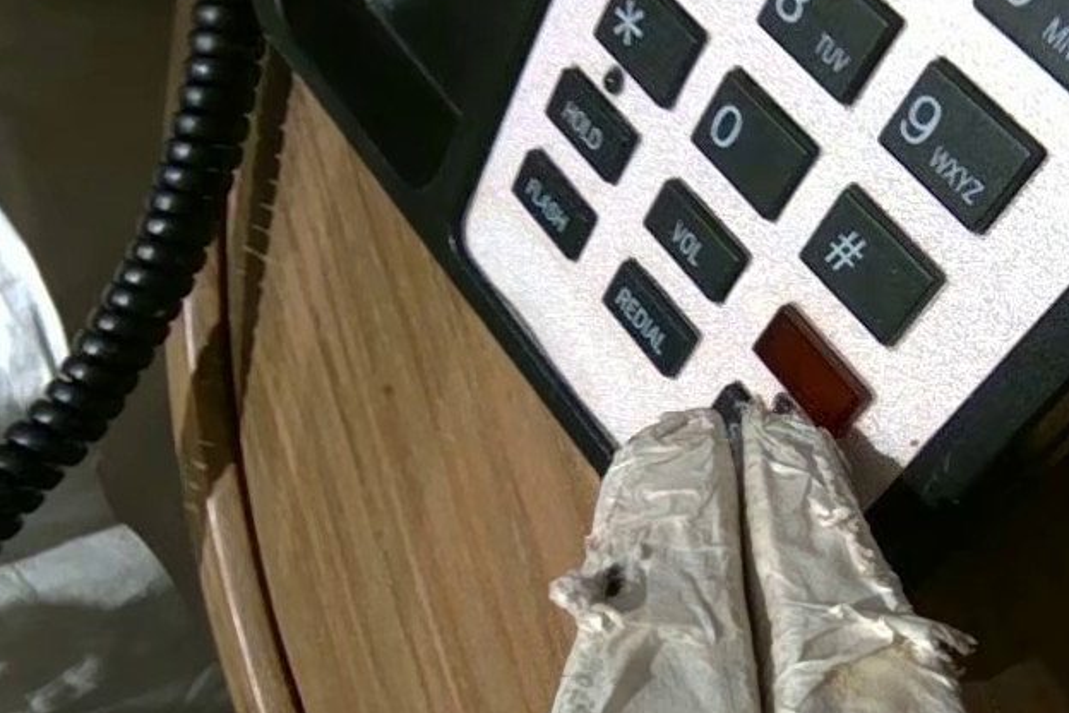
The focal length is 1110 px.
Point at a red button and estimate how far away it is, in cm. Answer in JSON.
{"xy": [812, 371], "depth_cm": 12.4}
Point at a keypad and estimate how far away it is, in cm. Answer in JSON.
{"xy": [835, 113], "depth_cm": 11.4}
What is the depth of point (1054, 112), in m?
0.099
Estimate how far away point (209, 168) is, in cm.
23.1
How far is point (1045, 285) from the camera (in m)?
0.103
